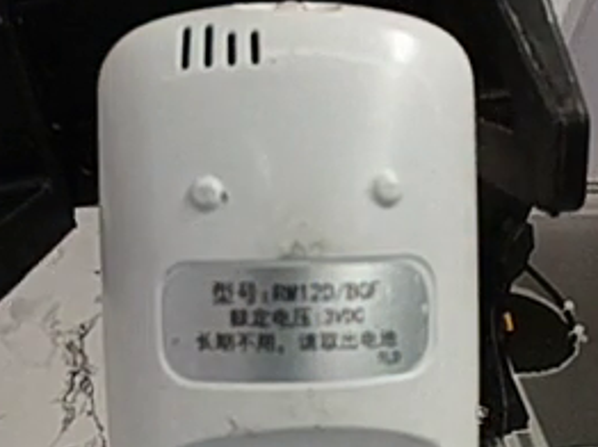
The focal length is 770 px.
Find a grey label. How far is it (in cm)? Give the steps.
Position in the image: (243, 322)
Endpoints: (163, 324), (430, 320)
Apparent span = sqrt((430 - 163)^2 + (324 - 320)^2) = 267 px
Actual span ≈ 2.8 cm
Depth = focal length * actual span / apparent span = 770 * 2.8 / 267 = 8.1 cm
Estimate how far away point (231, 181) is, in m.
0.078
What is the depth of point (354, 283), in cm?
7.8
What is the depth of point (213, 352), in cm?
7.7
